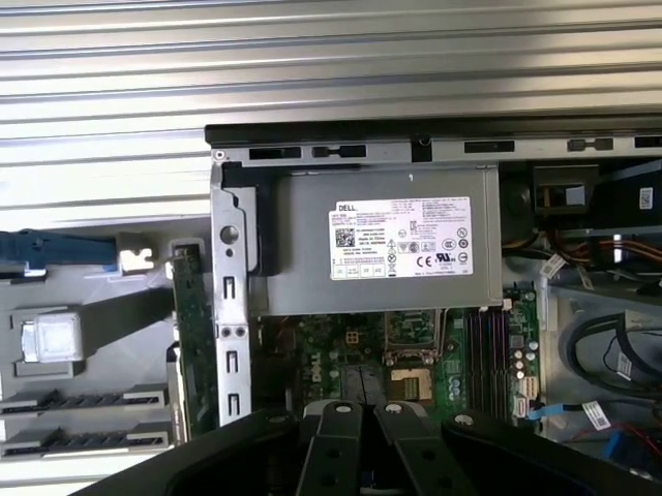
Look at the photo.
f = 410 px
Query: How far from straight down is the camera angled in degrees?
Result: approx. 1 deg
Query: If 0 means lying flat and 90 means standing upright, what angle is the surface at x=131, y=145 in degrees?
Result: approx. 0 deg
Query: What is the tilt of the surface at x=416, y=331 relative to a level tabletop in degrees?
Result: approx. 3 deg
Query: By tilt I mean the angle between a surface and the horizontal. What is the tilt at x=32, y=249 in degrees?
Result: approx. 90 deg
